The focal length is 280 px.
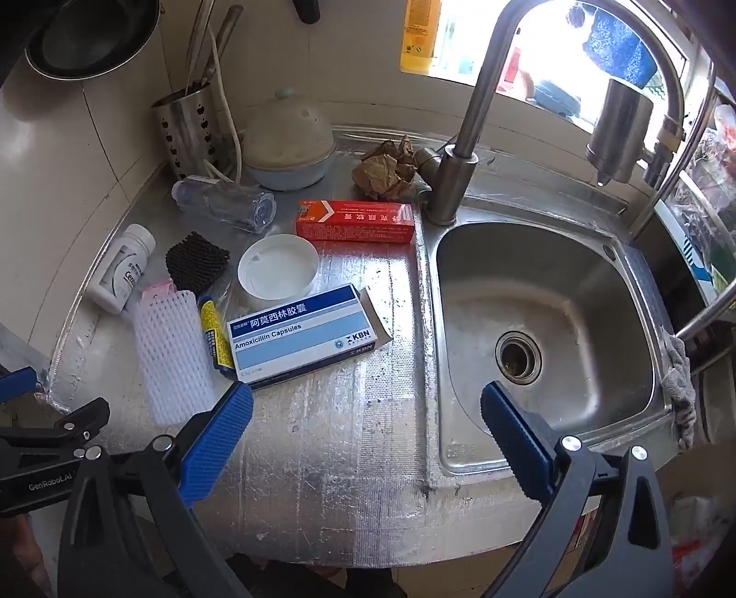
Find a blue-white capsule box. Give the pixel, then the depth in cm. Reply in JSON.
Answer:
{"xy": [303, 336], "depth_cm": 24.1}

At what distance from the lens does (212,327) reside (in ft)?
0.79

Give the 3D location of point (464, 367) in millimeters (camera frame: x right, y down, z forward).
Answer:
(171, 103, 457)

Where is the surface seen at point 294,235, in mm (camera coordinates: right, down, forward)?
(-87, -87, 337)

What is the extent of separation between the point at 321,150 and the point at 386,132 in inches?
5.71

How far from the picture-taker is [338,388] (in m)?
0.24

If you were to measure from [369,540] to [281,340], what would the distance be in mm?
194

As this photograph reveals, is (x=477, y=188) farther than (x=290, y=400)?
Yes

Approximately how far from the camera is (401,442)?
0.742ft

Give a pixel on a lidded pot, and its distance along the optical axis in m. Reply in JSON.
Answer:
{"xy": [287, 146], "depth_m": 0.321}

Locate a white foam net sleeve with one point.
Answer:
(172, 354)

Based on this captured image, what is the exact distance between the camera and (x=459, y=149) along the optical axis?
291 millimetres

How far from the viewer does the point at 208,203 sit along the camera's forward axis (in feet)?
1.00

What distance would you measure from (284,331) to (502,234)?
0.38m

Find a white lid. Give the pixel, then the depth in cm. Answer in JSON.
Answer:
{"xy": [278, 269], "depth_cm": 30.5}

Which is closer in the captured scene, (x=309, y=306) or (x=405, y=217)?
(x=309, y=306)

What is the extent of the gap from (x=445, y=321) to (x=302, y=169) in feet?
1.13

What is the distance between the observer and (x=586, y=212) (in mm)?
449

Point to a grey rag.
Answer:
[681,386]

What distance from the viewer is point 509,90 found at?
33.5 centimetres

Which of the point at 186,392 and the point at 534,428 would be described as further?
the point at 186,392

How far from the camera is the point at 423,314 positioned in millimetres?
281

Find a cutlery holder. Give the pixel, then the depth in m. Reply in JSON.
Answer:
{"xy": [184, 133], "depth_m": 0.293}
